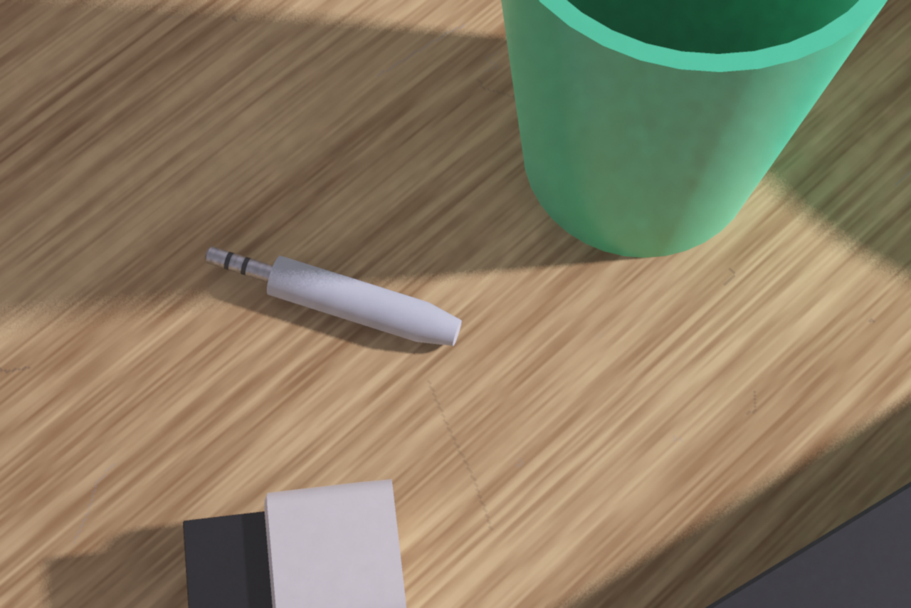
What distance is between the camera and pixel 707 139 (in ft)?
0.891

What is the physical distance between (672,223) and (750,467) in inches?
1.90

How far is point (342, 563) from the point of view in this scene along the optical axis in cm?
28.9

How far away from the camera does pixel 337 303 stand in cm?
32.0

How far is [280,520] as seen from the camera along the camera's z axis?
292 mm

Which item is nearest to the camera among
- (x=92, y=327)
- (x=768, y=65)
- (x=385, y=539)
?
(x=768, y=65)

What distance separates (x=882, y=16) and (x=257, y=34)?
0.131 meters

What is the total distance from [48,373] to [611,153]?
0.385 feet

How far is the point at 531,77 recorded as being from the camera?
281mm

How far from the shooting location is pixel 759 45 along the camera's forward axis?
322 mm

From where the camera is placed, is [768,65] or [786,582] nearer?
[768,65]

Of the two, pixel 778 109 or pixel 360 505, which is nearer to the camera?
pixel 778 109

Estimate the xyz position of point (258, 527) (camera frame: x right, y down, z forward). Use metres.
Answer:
(-0.034, 0.039, 0.294)

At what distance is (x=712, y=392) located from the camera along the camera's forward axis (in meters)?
0.321

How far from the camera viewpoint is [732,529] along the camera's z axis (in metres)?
0.311

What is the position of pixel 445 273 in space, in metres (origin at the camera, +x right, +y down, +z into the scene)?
(-0.002, -0.006, 0.330)

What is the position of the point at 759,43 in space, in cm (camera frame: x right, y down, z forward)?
(5.8, -5.0, 32.2)

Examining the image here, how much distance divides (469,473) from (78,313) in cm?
8.2

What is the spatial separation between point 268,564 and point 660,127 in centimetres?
10.1

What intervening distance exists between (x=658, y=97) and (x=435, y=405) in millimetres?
88

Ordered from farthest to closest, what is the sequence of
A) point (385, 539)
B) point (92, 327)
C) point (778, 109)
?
point (92, 327) → point (385, 539) → point (778, 109)

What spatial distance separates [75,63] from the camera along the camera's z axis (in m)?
0.347

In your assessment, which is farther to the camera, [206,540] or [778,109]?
[206,540]
